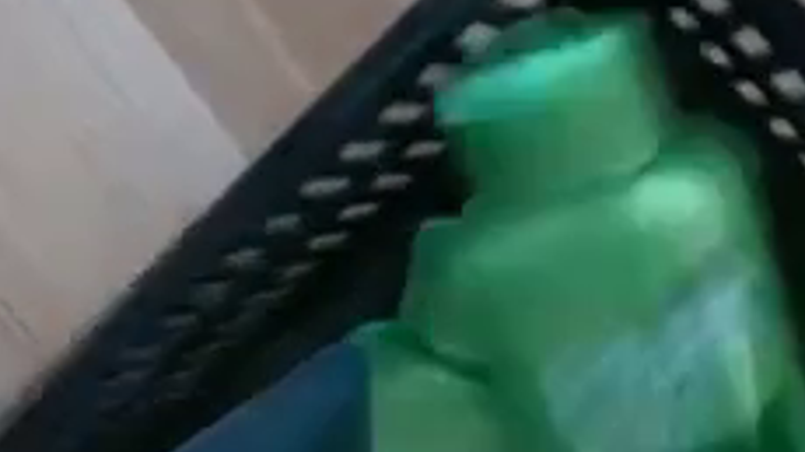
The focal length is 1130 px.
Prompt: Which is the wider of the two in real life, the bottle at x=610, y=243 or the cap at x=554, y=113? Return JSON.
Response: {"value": "bottle"}

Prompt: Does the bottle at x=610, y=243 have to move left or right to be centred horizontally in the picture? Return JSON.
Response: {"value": "left"}

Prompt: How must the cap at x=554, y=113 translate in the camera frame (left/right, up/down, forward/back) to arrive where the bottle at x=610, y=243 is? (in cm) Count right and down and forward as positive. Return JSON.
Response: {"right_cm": 0.7, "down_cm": 1.5, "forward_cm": 0.6}

